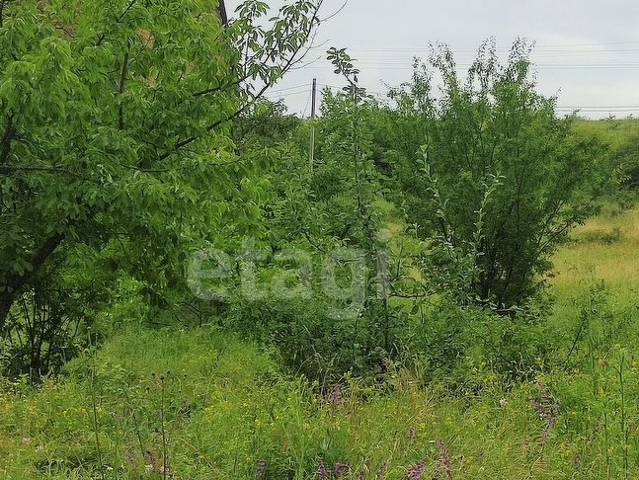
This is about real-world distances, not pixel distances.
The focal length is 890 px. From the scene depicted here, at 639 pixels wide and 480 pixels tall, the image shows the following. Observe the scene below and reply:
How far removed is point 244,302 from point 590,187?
6.59 metres

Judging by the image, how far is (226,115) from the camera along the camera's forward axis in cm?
888

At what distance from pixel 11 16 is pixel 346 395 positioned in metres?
4.96

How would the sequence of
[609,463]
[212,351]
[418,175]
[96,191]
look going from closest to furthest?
1. [609,463]
2. [96,191]
3. [212,351]
4. [418,175]

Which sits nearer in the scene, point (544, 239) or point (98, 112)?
point (98, 112)

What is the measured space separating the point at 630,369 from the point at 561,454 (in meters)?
2.73

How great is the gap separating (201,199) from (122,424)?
130 inches

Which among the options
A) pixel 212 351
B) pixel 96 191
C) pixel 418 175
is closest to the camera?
pixel 96 191

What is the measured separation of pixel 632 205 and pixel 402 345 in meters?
33.5

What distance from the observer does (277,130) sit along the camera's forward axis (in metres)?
24.7

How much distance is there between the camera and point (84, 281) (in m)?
9.56

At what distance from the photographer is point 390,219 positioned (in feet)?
49.1

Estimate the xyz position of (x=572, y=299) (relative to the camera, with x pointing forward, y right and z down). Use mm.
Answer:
(14074, 3979, 947)

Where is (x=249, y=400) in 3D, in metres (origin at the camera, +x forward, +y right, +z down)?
(6.58, -0.53, 1.20)

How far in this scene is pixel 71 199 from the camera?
25.5 feet

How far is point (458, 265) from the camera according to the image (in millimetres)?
10077

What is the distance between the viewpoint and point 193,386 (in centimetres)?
730

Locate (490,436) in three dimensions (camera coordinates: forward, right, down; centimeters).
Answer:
(583, 112, 129)

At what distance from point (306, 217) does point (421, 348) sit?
10.7ft

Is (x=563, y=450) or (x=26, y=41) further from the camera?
(x=26, y=41)

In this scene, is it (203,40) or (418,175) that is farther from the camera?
(418,175)

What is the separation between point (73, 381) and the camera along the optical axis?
7.13 m

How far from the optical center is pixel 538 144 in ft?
44.6
